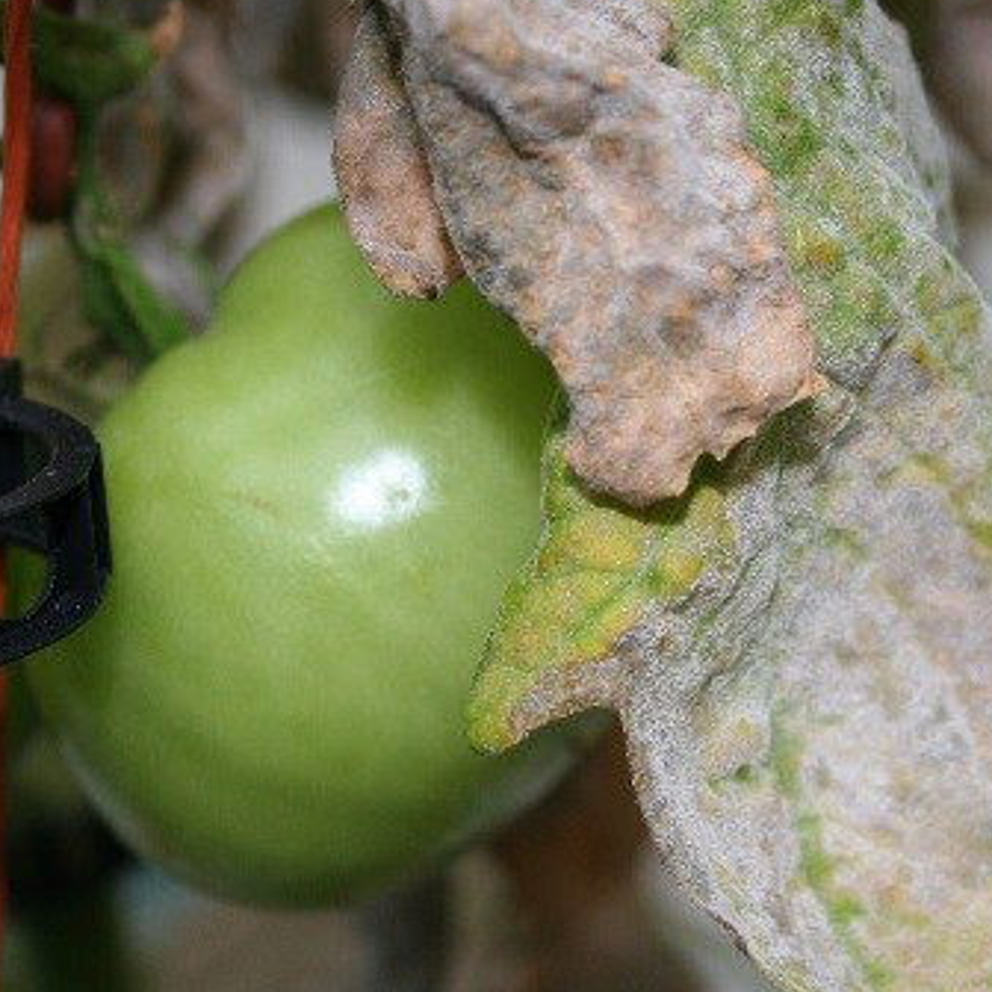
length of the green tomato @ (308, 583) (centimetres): 5.5
